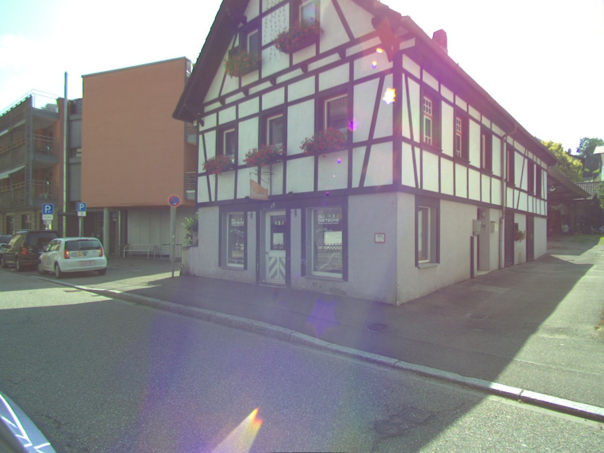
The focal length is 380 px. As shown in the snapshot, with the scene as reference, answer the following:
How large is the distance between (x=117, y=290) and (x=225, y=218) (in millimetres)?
3620

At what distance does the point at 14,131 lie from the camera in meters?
25.9

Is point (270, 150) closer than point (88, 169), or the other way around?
point (270, 150)

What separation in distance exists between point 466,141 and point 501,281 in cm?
397

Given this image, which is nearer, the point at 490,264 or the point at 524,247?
the point at 490,264

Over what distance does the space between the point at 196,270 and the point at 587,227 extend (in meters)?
44.1

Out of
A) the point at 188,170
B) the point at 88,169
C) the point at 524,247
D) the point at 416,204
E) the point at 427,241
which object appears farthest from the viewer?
the point at 88,169

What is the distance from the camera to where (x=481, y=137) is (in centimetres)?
1135

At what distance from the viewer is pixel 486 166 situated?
39.9 feet

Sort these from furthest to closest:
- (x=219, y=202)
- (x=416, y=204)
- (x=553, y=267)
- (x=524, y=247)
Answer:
1. (x=524, y=247)
2. (x=553, y=267)
3. (x=219, y=202)
4. (x=416, y=204)

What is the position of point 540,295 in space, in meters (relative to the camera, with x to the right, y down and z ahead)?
(5.48, 1.54, 8.55)

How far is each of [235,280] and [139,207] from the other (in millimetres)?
12550

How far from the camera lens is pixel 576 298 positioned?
26.4 feet

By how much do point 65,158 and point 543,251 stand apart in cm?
2976

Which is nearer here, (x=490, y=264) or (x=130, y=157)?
(x=490, y=264)

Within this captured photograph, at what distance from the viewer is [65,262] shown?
13.7 m

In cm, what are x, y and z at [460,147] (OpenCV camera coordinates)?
(450, -217, 1058)

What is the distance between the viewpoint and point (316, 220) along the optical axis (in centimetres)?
971

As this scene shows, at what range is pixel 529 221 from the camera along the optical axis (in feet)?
52.6

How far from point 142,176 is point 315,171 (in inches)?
587

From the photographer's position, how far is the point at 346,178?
847 centimetres

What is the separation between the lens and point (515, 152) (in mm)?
14584

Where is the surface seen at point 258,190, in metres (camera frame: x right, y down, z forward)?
(-1.13, -0.93, 9.88)
